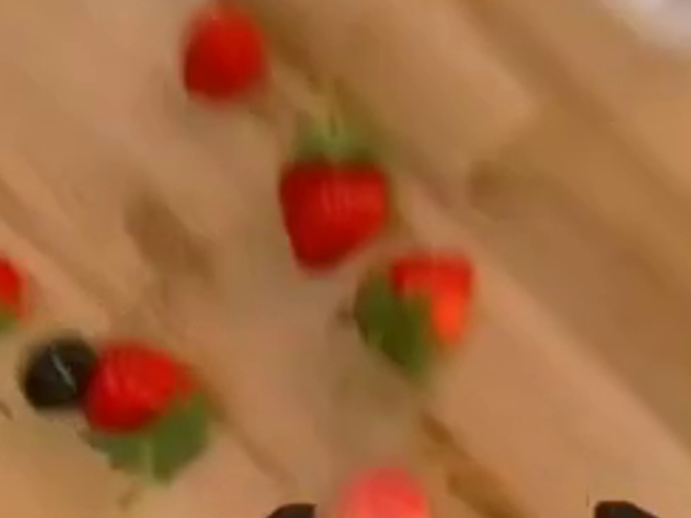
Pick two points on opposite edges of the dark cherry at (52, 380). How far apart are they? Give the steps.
True size: about 2.5 cm
Opposite edges: (39, 409), (73, 334)
Size in pixels = sqrt((73 - 39)^2 + (409 - 334)^2) = 82 px
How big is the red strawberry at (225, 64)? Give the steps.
True size: about 2.8 cm
Opposite edges: (225, 4), (225, 100)
Size in pixels = 100 - 4 = 96 px
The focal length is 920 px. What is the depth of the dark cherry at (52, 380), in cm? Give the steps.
Depth = focal length * true size / size in pixels = 920 * 2.5 / 82 = 28.0 cm
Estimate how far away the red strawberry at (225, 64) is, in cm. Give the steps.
Depth = focal length * true size / size in pixels = 920 * 2.8 / 96 = 26.8 cm
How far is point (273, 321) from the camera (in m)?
0.284
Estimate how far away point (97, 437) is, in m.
0.269
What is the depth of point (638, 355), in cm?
26.5
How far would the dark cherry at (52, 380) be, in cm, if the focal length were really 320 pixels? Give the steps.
Depth = focal length * true size / size in pixels = 320 * 2.5 / 82 = 9.8 cm
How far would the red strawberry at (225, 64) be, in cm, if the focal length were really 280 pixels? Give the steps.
Depth = focal length * true size / size in pixels = 280 * 2.8 / 96 = 8.2 cm
